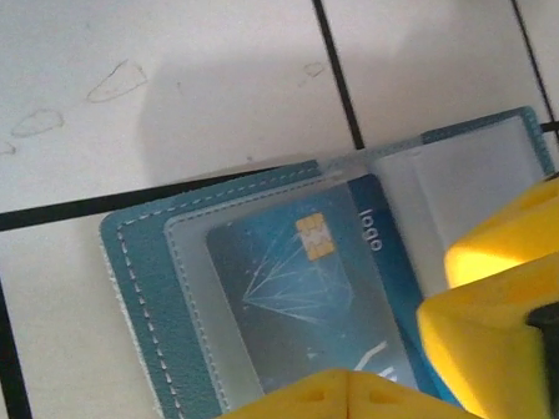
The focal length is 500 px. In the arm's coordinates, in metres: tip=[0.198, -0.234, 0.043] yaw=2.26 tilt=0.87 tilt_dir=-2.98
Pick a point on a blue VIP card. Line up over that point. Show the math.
Blue VIP card: at (300, 277)
Where the gripper would land: (280, 387)
Gap right in the image ≈ 0.003 m
Gap up in the image ≈ 0.026 m
Image right, in the arm's axes = (cos(yaw), sin(yaw)) = (cos(2.26), sin(2.26)) = (-0.636, 0.772)
Image up, in the arm's axes = (-sin(yaw), cos(yaw)) = (-0.772, -0.636)
Move = gap right × image right + gap up × image up = 0.003 × (-0.636, 0.772) + 0.026 × (-0.772, -0.636) = (-0.022, -0.014) m
Goal = tip + move = (0.198, -0.234) + (-0.022, -0.014) = (0.176, -0.248) m
Distance to move = √((-0.022)² + (-0.014)²) = 0.026 m
Lined up before moving (within 0.02 m)? 0.026 ≥ 0.02, so no
